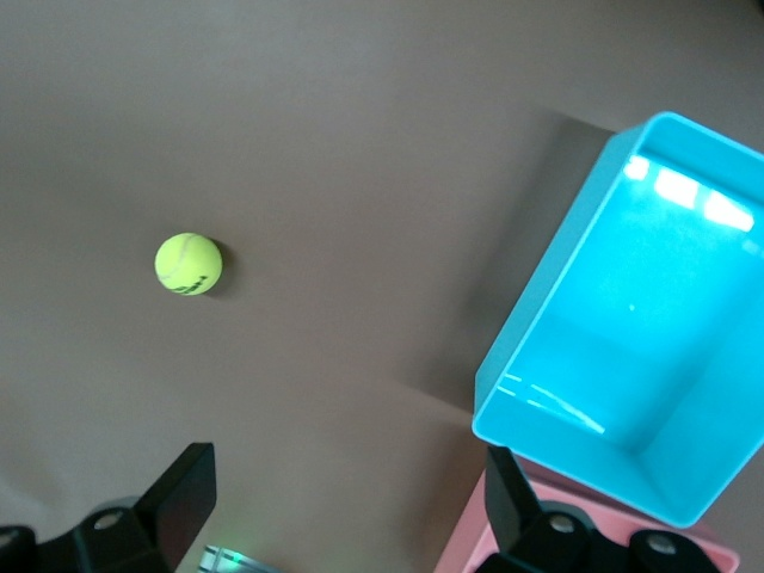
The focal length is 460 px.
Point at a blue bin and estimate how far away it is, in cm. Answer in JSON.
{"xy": [537, 346], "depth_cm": 51.4}
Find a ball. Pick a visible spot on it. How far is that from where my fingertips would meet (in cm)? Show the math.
Where the fingertips would meet: pixel (354, 456), depth ≈ 16.4 cm
Ball: pixel (189, 264), depth ≈ 46.5 cm
Forward = object depth − fingertip depth = 46.5 − 16.4 = 30.1 cm
Right of the fingertips ≈ -18.7 cm
Down from the fingertips ≈ -8.4 cm
Straight-line distance = √(forward² + right² + down²) = √(30.1² + (-18.7)² + (-8.4)²) = 36.4 cm
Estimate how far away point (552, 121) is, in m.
0.450
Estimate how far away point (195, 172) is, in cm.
49.3
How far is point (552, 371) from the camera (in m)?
0.521
